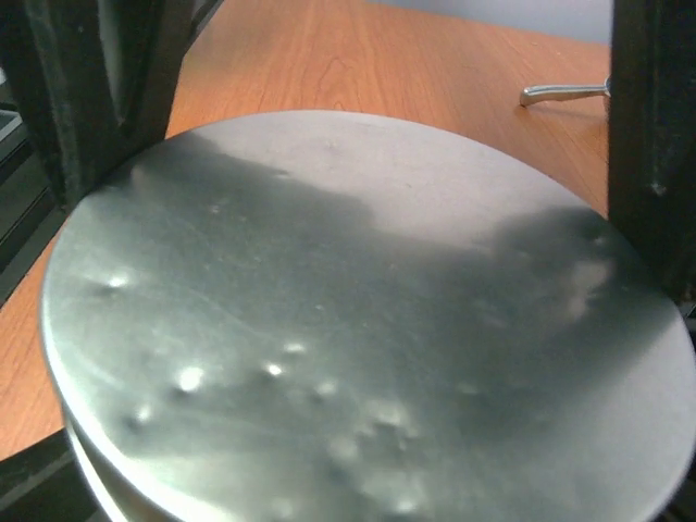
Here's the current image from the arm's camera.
Q1. Identify whichever of the lid at <359, 315> and the surface at <436, 46> lies farther from the camera.
A1. The surface at <436, 46>

Q2. Identify whichever of the surface at <386, 202> and the surface at <263, 415> lies farther from the camera.
A2. The surface at <386, 202>

Q3. Identify whichever of the surface at <596, 233> and the surface at <362, 98> lies farther from the camera.
A3. The surface at <362, 98>

Q4. How far is the surface at <263, 415> to the lid at <359, 315>?
A4. ~0.6 in

Q5. i need the depth for the surface at <138, 88>
A5. ~2.7 in

Q6. Need depth of the surface at <670, 50> from the camera.
A6. ~2.6 in

